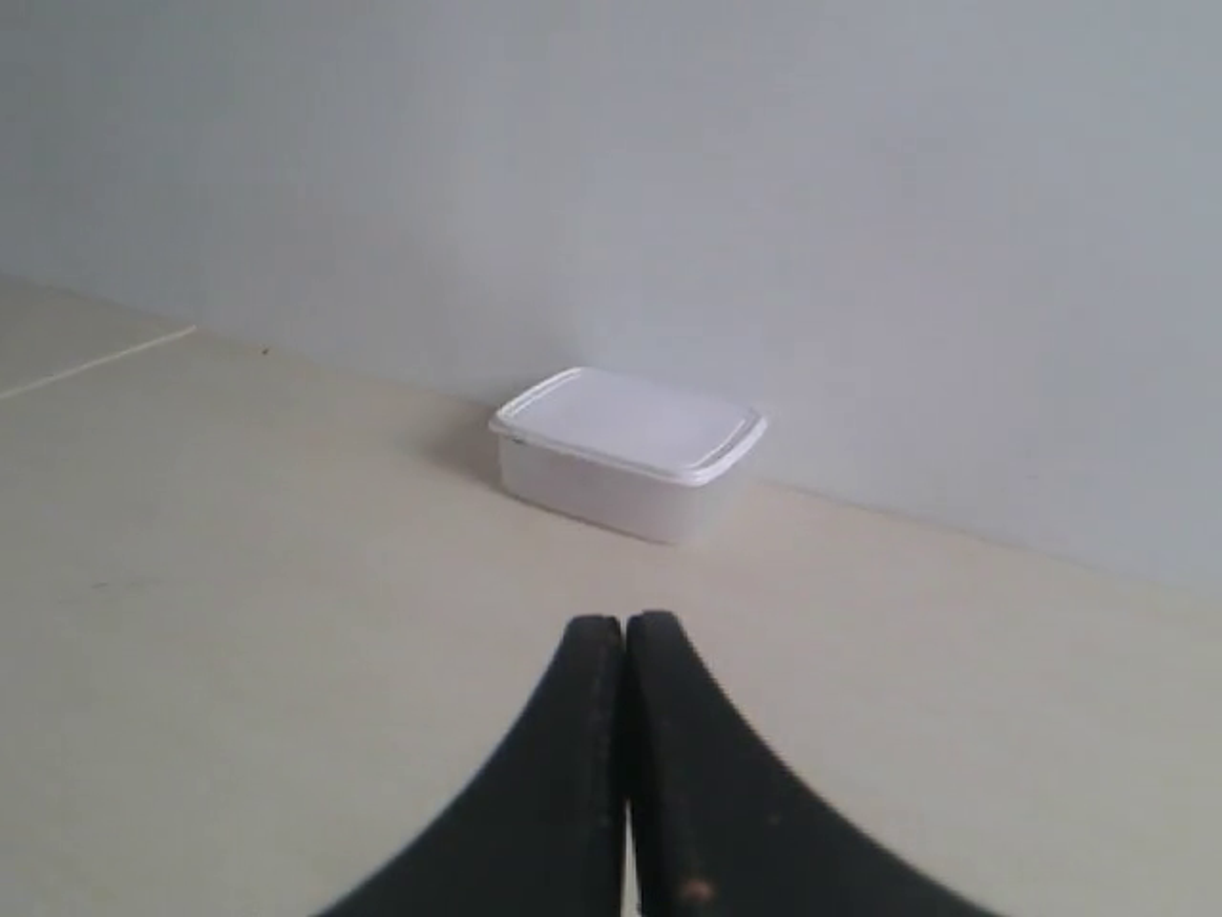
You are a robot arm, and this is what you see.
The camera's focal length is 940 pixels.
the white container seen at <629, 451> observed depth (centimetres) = 65.6
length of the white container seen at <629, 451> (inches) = 7.3
